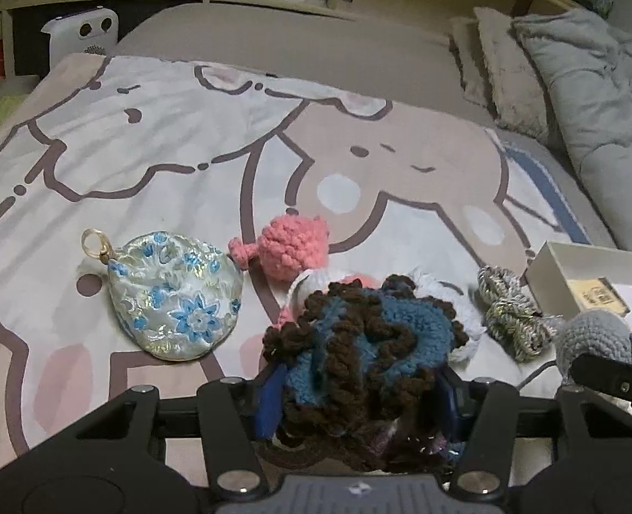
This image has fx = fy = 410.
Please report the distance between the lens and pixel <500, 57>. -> Around 76.1 centimetres.
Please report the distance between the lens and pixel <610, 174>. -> Around 55.4 centimetres.
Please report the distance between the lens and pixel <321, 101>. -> Around 55.0 centimetres.
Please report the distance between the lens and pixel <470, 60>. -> Around 87.1 centimetres.
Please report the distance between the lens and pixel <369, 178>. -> Around 44.1 centimetres.
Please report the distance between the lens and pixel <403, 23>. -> Around 110.6 centimetres.
